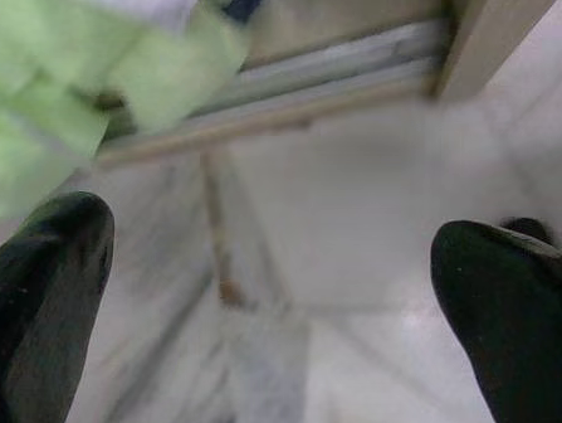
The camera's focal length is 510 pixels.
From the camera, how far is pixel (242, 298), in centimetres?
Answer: 69.7 cm
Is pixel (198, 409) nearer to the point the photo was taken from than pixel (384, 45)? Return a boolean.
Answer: False
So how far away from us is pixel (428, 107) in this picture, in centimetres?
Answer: 63.1 cm
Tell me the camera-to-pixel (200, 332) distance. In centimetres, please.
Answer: 71.3 cm
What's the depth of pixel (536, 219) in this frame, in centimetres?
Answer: 61.6 cm
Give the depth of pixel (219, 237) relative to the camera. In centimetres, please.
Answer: 69.7 cm
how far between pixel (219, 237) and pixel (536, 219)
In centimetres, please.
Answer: 39.2 cm
